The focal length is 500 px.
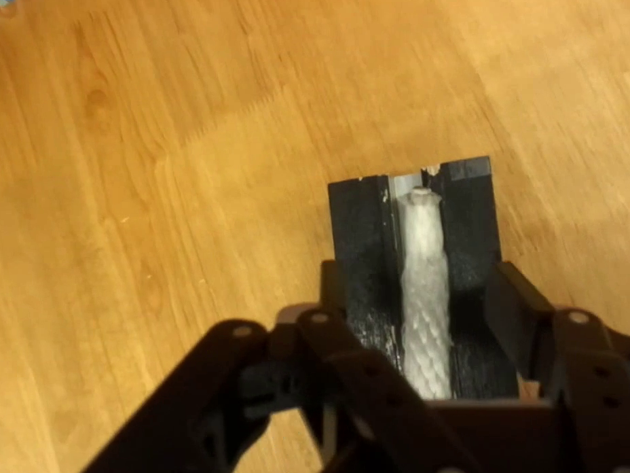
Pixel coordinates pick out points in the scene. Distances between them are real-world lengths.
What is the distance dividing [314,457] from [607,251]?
18.5cm

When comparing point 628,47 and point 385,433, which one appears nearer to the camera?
point 385,433

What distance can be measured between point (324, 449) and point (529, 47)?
22.7 centimetres

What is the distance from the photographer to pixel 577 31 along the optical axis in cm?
24.3

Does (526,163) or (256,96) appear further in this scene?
(256,96)

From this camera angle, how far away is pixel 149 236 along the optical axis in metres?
0.310

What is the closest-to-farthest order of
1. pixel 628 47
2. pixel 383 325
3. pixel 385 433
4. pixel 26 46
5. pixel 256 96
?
pixel 385 433 → pixel 383 325 → pixel 628 47 → pixel 256 96 → pixel 26 46

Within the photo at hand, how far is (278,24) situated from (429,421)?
26.5cm

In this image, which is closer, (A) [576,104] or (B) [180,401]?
(B) [180,401]

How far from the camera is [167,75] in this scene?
312 mm

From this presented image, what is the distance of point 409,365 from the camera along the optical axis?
0.197 m

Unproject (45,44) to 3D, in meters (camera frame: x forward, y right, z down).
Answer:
(0.339, -0.180, -0.128)

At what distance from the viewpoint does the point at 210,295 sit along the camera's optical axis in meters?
0.296

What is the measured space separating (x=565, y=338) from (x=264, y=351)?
6.9 centimetres

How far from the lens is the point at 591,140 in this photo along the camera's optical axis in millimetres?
239

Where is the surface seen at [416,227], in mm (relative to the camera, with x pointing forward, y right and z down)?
(203, 42, -4)

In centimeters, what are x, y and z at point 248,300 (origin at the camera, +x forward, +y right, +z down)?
(28.9, -3.8, 3.7)

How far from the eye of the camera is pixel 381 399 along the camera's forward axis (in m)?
0.088

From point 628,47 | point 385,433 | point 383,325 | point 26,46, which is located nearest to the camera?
point 385,433

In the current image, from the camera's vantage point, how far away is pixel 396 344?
0.204 m

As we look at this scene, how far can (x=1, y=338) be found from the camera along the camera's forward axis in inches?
13.27

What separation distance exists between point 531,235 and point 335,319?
160 mm

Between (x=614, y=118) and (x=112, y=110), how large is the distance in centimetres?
28.8
